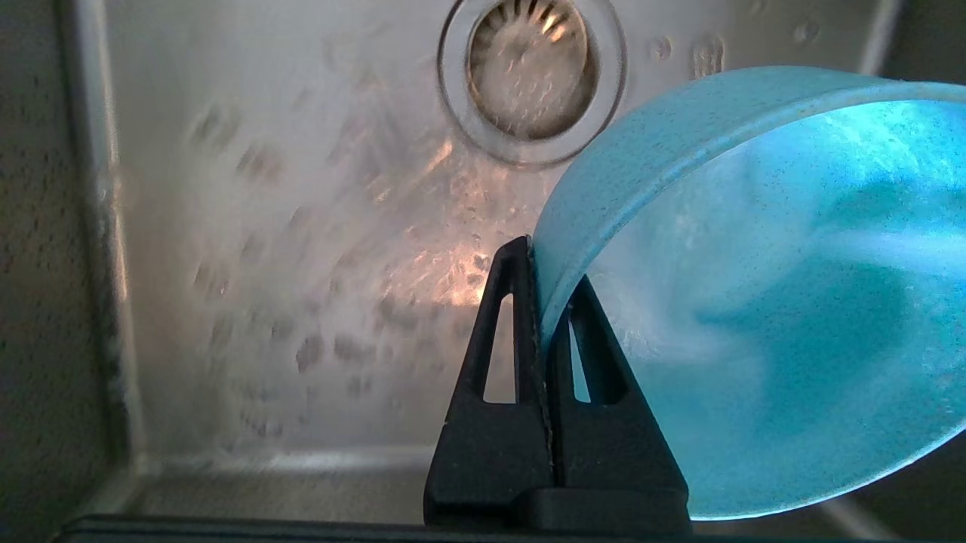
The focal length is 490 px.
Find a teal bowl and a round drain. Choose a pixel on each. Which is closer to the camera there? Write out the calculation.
Teal bowl: pixel (833, 299), depth ≈ 17.2 cm
Round drain: pixel (531, 51), depth ≈ 29.7 cm
Depths: 17.2 < 29.7
Closer: teal bowl
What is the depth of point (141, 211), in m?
0.272
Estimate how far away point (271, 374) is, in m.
0.312
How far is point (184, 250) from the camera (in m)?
0.283
